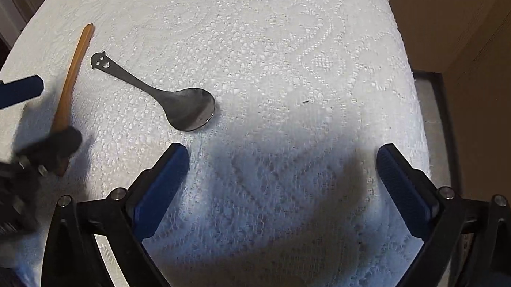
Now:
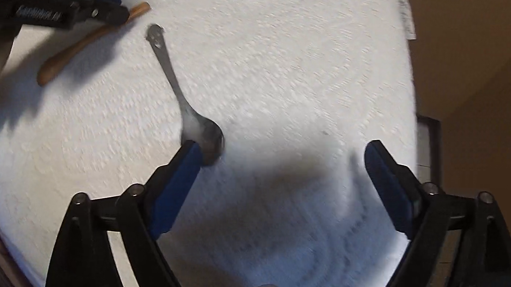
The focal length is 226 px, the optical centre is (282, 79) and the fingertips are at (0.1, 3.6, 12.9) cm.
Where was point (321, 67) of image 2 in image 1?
[291, 33]
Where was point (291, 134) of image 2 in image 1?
[267, 111]
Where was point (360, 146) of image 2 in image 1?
[351, 110]
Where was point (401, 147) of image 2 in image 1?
[399, 101]
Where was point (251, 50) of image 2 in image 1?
[212, 33]
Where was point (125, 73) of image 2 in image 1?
[94, 88]
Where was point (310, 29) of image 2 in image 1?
out of view
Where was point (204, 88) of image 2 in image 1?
[170, 82]
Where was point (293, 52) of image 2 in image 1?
[257, 23]
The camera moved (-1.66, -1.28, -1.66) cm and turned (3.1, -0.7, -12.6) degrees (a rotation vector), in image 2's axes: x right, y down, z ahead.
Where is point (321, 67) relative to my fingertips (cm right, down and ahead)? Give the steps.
Match in image 1: (291, 33)
Lens distortion: small
With the camera's turn undone = (291, 33) rotated by (-3.1, 0.7, 12.6) degrees = (302, 49)
Disparity in x = 302 - 321 = -19 px
Pixels from centre = 302 - 282 = 20 px
Depth = (focal length × move right - pixels from centre × move ahead) / disparity = (226 × (-1.66) - 20 × (-1.66)) / (-19) = (-375.16 - (-33.2)) / (-19) = -341.96 / (-19) = 18.0 cm
Right of the camera = (x - centre x) × depth / focal length = (321 - 282) × 18.0 / 226 = 3.1 cm
Down from the camera = (y - centre y) × depth / focal length = (67 - 79) × 18.0 / 226 = -1.0 cm
From the fingertips = (right, down, depth) - fingertips = (3.1, -1.0, 18.0) - (0.1, 3.6, 12.9) = (3.0, -4.6, 5.1) cm
Between the fingers? no
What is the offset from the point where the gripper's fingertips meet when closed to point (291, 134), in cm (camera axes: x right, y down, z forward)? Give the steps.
Match in image 1: (267, 111)
Lens distortion: small
With the camera's turn undone = (267, 111) rotated by (-3.1, 0.7, 12.6) degrees = (262, 120)
Disparity in x = 262 - 291 = -29 px
Pixels from centre = 262 - 282 = -20 px
Depth = (focal length × move right - pixels from centre × move ahead) / disparity = (226 × (-1.66) - (-20) × (-1.66)) / (-29) = (-375.16 - 33.2) / (-29) = -408.36 / (-29) = 14.1 cm
Right of the camera = (x - centre x) × depth / focal length = (291 - 282) × 14.1 / 226 = 0.6 cm
Down from the camera = (y - centre y) × depth / focal length = (134 - 79) × 14.1 / 226 = 3.4 cm
From the fingertips = (right, down, depth) - fingertips = (0.6, 3.4, 14.1) - (0.1, 3.6, 12.9) = (0.5, -0.2, 1.2) cm
Between the fingers? maybe
